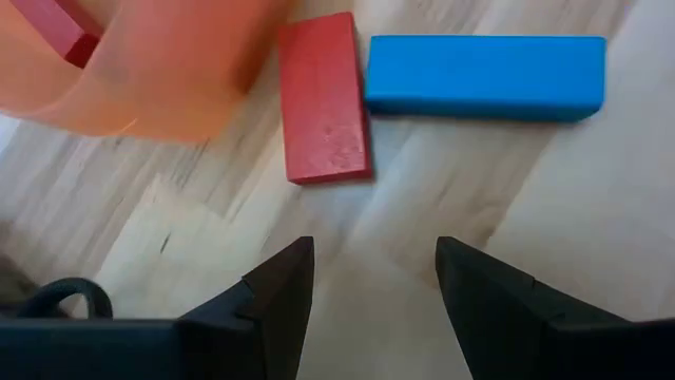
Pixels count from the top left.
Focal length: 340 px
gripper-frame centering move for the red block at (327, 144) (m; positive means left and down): 0.01, -0.03
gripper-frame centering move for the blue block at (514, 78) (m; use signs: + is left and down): -0.05, -0.05
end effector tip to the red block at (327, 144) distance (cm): 4
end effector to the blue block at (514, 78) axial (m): 0.02
